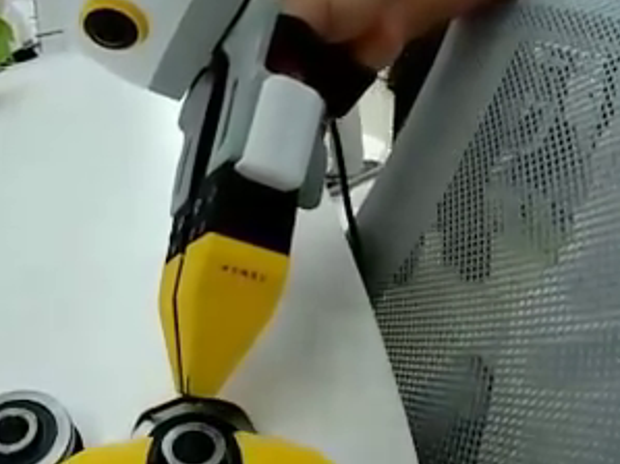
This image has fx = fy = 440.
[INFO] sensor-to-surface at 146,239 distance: 258 millimeters
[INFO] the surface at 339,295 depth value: 225 millimeters
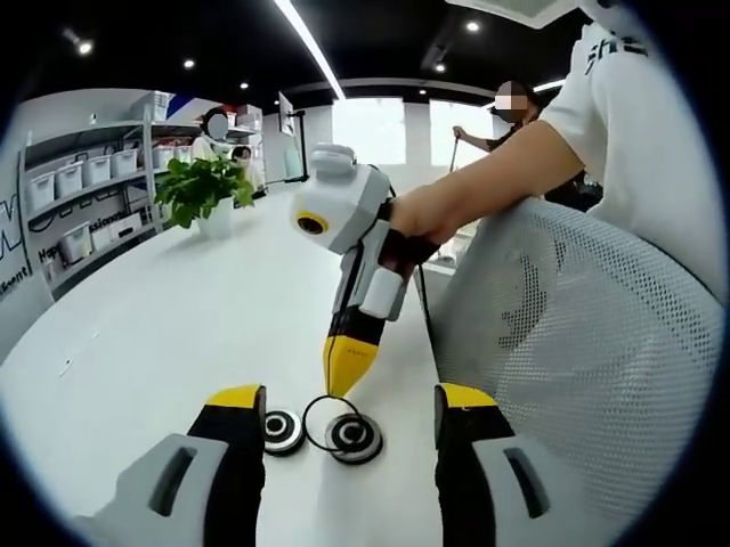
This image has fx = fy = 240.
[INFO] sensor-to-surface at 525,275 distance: 186 millimeters
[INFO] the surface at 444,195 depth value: 203 millimeters
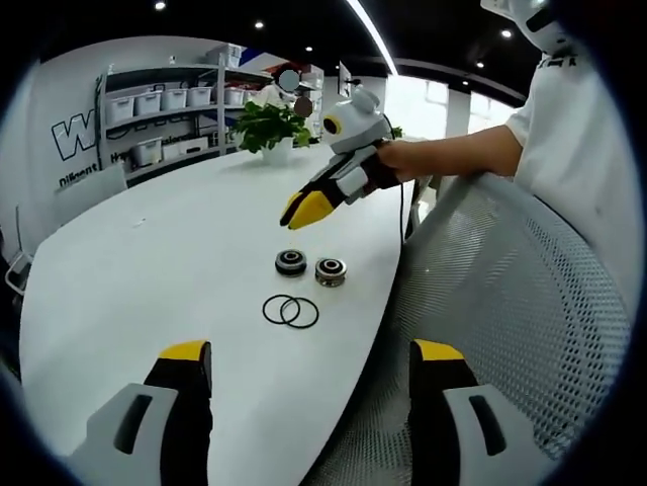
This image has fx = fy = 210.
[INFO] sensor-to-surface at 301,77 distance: 3441 millimeters
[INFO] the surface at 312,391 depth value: 158 millimeters
